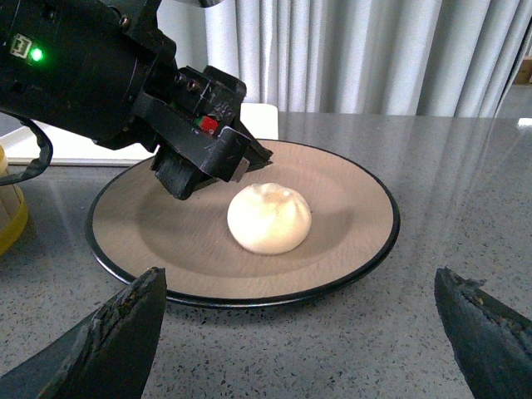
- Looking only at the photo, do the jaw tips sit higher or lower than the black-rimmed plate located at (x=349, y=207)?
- In the photo, the jaw tips appear lower than the black-rimmed plate located at (x=349, y=207).
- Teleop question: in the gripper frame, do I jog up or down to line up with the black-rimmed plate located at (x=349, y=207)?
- It's down in the gripper's frame.
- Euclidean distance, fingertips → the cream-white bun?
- 110 millimeters.
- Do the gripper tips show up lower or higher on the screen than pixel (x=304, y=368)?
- In the photo, the gripper tips appear higher than pixel (x=304, y=368).
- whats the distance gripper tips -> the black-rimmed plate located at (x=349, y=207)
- Looks like 172 millimeters.
